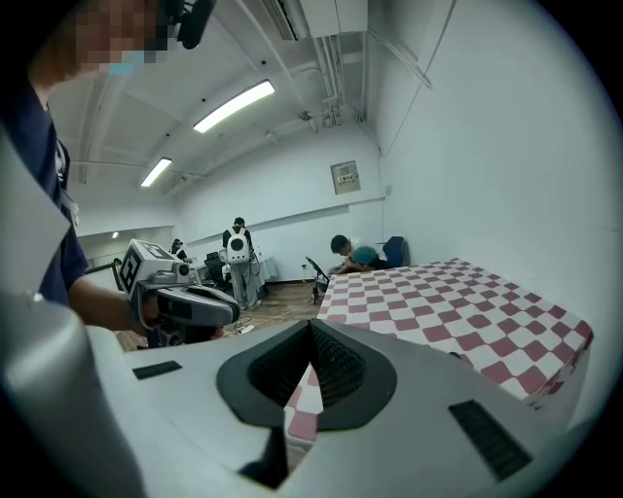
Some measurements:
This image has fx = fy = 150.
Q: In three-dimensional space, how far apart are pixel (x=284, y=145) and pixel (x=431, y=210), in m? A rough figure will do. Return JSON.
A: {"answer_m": 2.90}
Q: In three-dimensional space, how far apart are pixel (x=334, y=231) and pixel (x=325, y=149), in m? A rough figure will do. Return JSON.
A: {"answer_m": 1.62}
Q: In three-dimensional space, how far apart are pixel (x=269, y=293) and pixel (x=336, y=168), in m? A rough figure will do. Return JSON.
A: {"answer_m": 2.83}
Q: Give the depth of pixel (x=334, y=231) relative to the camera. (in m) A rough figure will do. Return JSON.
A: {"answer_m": 2.84}
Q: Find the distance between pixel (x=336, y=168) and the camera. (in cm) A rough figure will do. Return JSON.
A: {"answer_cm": 256}
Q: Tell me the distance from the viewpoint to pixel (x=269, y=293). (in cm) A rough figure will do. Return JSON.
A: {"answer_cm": 293}
